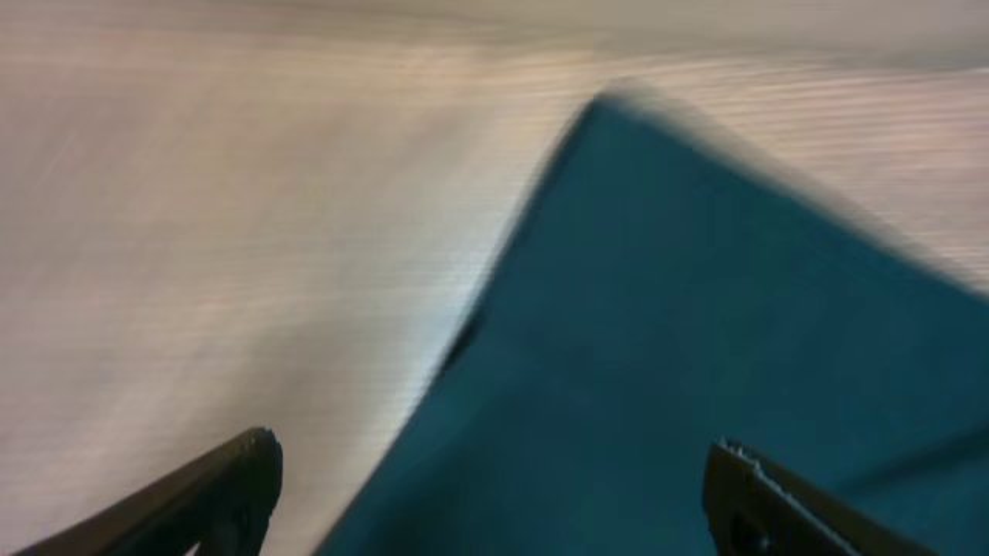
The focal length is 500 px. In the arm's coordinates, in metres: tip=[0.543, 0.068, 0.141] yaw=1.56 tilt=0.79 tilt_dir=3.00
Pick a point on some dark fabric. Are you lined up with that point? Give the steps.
Dark fabric: at (691, 318)
Where the gripper would land if lowered vertically: (450, 451)
Gap right in the picture ≈ 0.127 m
Gap up in the picture ≈ 0.069 m
Picture right, in the arm's axes = (cos(yaw), sin(yaw)) = (cos(1.56), sin(1.56)) = (0.011, 1.000)
Picture up, in the arm's axes = (-sin(yaw), cos(yaw)) = (-1.000, 0.011)
Move = gap right × picture right + gap up × picture up = 0.127 × (0.011, 1.000) + 0.069 × (-1.000, 0.011) = (-0.068, 0.128) m
Target = tip + move = (0.543, 0.068) + (-0.068, 0.128) = (0.475, 0.196) m
Length of the move = √((-0.068)² + 0.128²) = 0.145 m
Lined up (within 0.02 m)? 0.145 ≥ 0.02, so no
